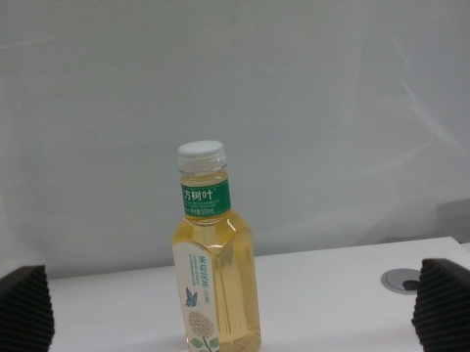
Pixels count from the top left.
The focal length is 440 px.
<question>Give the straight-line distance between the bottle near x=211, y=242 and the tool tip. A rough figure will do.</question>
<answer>0.24 m</answer>
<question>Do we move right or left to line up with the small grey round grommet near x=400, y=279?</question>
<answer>Right</answer>
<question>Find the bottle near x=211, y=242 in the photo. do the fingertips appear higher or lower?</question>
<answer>Lower</answer>
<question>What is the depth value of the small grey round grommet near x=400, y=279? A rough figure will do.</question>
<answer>0.51 m</answer>
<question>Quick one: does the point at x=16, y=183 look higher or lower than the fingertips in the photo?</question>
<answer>Higher</answer>
